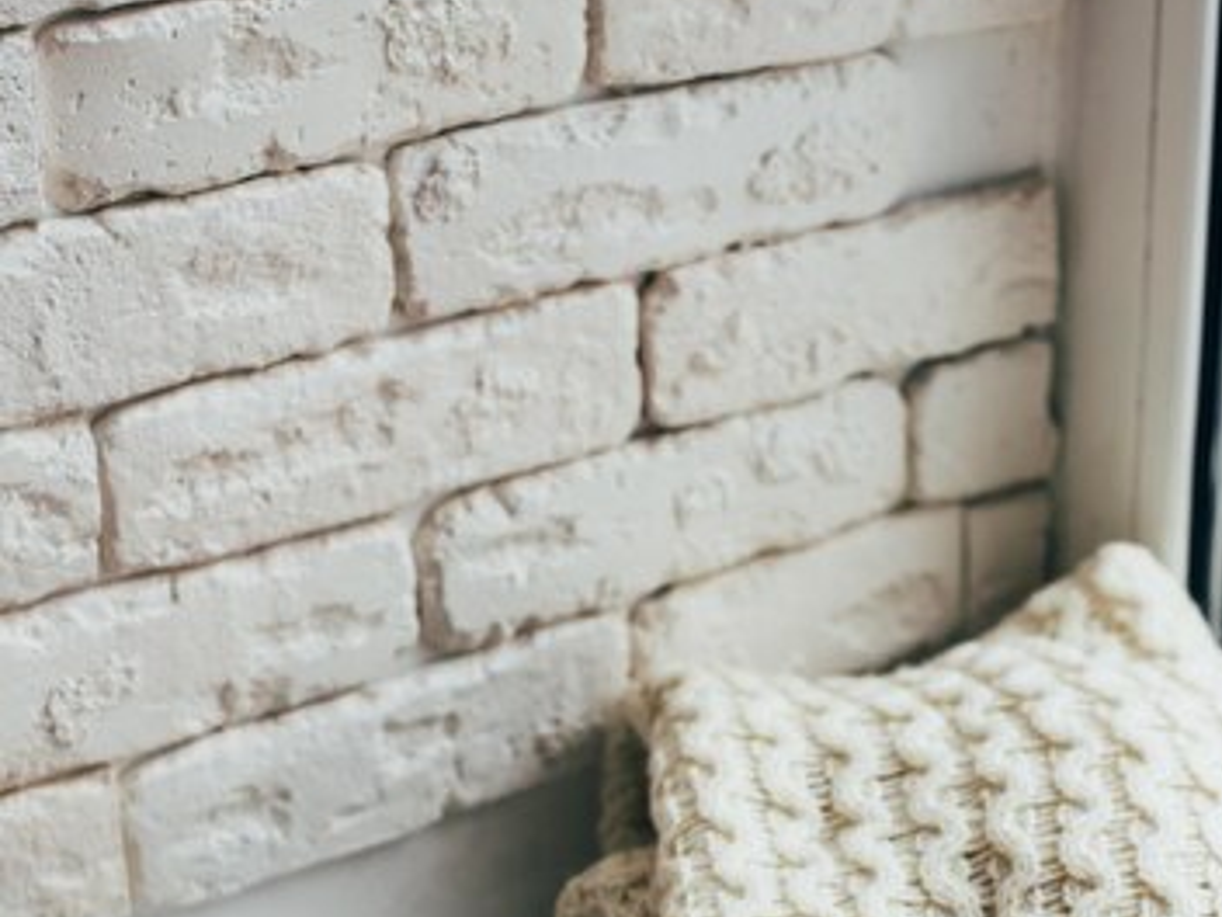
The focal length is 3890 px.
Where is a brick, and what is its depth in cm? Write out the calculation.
Position in the image: (307, 71)
Opposite edges: (50, 126), (578, 8)
Apparent size = √((578 − 50)² + (126 − 8)²) = 541 px
Physical size ≈ 17.4 cm
Distance = focal length × physical size ÷ apparent size = 3890 × 17.4 ÷ 541 = 125.1 cm
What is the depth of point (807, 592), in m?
1.46
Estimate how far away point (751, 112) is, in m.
1.35
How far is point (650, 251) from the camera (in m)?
1.35
